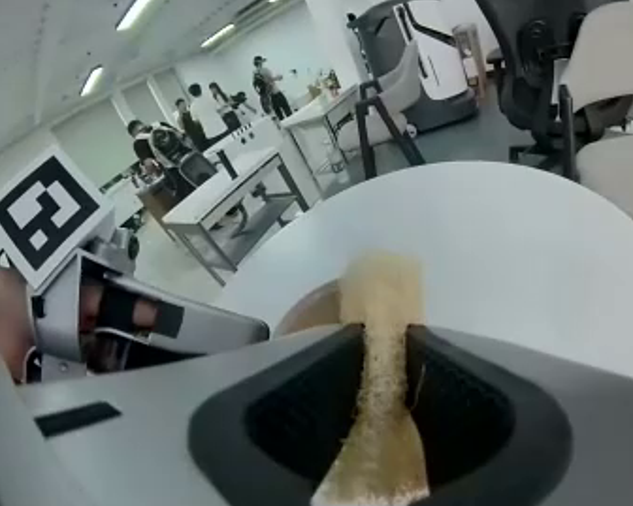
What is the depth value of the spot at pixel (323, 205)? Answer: 46 cm
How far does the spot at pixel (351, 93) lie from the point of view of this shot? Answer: 222 cm
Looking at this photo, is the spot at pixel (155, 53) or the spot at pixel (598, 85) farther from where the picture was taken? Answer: the spot at pixel (155, 53)
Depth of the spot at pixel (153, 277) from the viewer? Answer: 312 cm
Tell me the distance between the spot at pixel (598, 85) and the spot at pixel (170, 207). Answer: 370 cm
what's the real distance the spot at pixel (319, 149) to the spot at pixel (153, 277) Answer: 227 cm
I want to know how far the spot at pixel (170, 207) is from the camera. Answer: 322 cm
